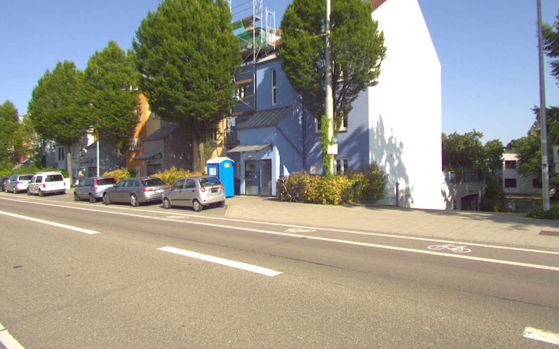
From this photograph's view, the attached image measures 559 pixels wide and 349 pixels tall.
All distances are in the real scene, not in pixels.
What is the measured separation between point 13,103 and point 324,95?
51.6 metres

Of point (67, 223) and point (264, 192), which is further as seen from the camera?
point (264, 192)

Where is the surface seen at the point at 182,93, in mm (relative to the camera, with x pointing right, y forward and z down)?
(-5805, 22094, -4725)

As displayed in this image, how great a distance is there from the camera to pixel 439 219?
39.1 feet

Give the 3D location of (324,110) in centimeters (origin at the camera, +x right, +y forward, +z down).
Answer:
(220, 1777, -303)

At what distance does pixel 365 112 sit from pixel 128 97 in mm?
20265

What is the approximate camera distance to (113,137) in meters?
31.3

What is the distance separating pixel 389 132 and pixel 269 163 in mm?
7504

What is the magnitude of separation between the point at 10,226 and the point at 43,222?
2.89 ft

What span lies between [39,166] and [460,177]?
4461 centimetres

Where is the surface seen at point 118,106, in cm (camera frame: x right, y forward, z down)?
(-1284, 2924, -524)

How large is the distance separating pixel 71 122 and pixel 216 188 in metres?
28.7

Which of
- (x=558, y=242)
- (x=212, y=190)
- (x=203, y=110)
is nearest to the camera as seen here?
(x=558, y=242)

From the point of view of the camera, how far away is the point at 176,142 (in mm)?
28322

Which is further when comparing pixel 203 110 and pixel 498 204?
pixel 498 204

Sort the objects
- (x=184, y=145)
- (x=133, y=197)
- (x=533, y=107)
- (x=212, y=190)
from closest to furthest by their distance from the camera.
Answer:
(x=212, y=190) < (x=133, y=197) < (x=533, y=107) < (x=184, y=145)

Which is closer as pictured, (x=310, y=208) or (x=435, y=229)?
(x=435, y=229)

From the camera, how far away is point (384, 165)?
20.5 m

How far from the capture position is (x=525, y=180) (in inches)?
2392

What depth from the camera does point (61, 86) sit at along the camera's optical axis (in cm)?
3630

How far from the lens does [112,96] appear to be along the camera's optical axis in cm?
2909

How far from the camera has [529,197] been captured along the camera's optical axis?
2296 inches

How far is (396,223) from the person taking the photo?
1145 centimetres
